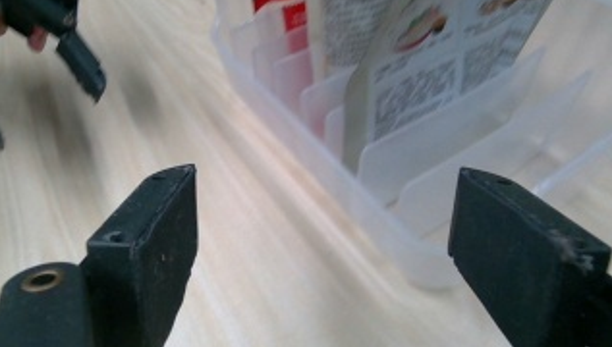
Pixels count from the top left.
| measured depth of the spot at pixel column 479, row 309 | 8.1 in |
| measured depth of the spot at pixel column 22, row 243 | 9.5 in |
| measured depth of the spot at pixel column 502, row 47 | 9.0 in |
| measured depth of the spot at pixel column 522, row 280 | 3.0 in |
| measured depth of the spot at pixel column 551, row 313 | 2.8 in |
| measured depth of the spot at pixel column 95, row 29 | 15.3 in |
